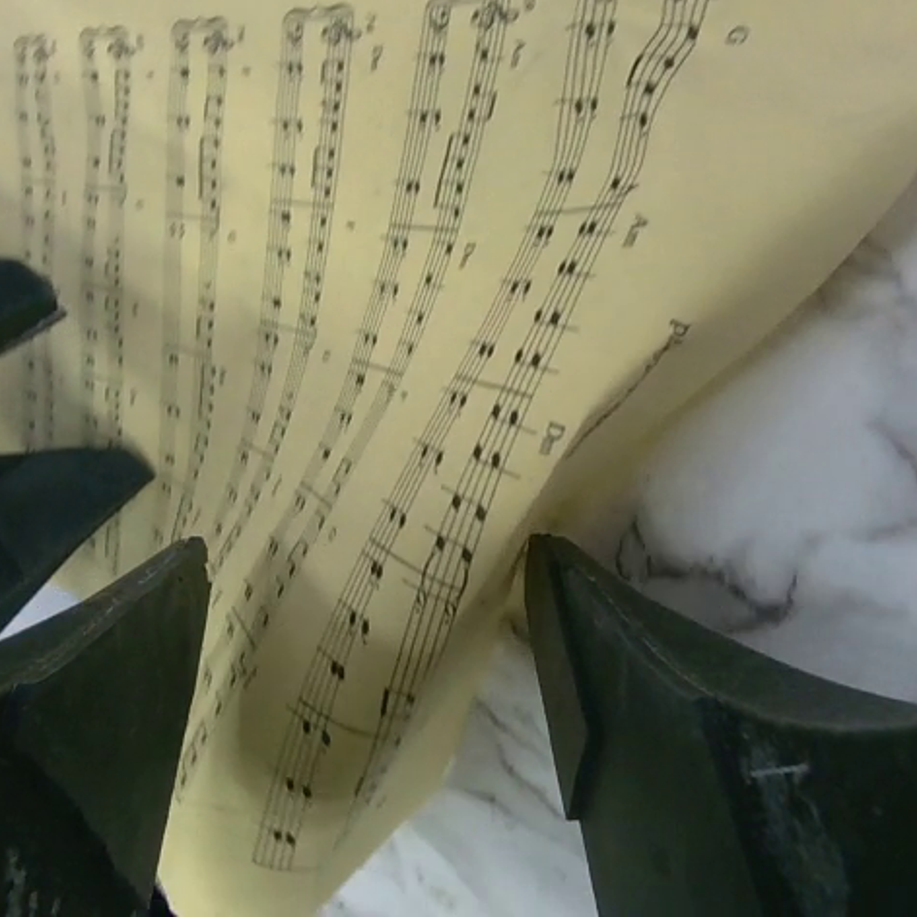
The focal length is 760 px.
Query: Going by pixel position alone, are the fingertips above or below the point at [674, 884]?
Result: The fingertips appear above the point at [674, 884] in the picture.
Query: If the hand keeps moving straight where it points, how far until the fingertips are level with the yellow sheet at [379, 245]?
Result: 2.4 inches in the pointing direction.
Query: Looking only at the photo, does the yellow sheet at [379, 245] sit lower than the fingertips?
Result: No.
